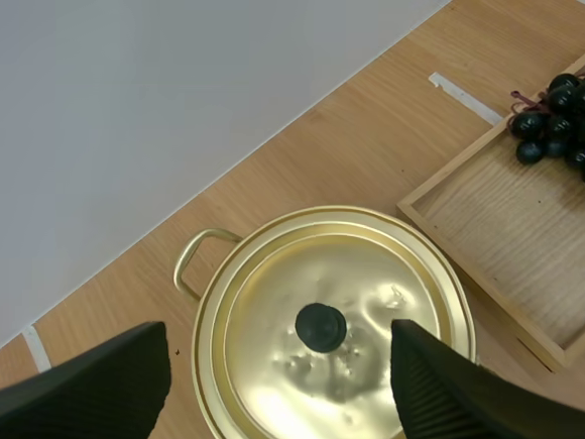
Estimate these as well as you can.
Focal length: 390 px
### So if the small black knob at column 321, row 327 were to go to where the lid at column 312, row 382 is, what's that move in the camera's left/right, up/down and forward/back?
0.2 inches to the left; 1.4 inches down; 0.7 inches forward

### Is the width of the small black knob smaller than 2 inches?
Yes

